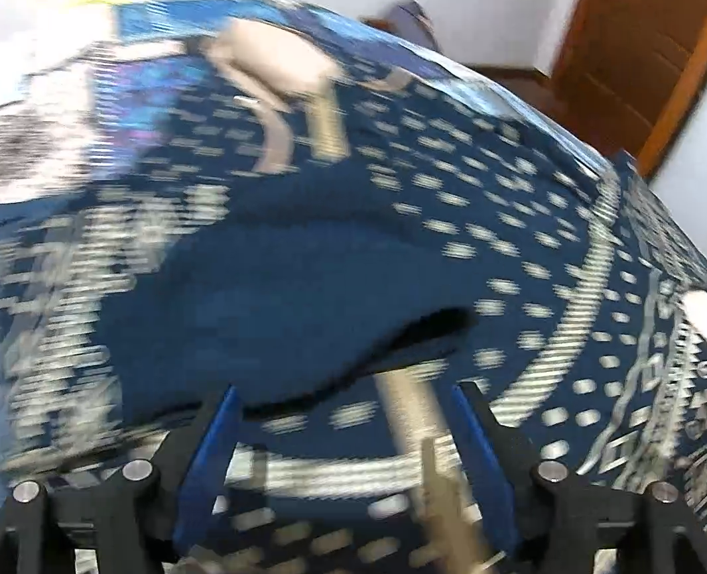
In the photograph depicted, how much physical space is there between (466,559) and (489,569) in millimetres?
12

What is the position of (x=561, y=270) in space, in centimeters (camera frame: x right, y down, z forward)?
(13.3, -1.1, 23.7)

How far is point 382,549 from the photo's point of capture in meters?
0.140

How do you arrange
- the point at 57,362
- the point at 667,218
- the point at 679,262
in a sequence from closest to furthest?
the point at 57,362 < the point at 679,262 < the point at 667,218

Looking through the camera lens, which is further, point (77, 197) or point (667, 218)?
point (667, 218)

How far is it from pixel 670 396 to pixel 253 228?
269 mm

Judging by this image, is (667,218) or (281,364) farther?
(667,218)

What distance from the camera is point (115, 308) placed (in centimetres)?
19.2

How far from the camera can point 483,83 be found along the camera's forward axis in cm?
44.1

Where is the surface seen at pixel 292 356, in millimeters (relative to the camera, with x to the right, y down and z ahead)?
(-29, 33, 190)

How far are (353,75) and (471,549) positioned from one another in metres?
0.345

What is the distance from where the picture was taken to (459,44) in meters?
1.543

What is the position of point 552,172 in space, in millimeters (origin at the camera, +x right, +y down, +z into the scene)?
(162, -93, 294)

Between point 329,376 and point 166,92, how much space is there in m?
0.373

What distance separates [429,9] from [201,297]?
1644mm

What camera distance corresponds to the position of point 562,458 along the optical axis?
168mm

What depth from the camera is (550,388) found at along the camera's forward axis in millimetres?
191

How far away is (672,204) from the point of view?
0.945 m

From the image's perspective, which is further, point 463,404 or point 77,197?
point 77,197

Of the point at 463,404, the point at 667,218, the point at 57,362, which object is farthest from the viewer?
the point at 667,218

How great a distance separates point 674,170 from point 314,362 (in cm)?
126.9

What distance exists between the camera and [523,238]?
245mm

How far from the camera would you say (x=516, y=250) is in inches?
9.40
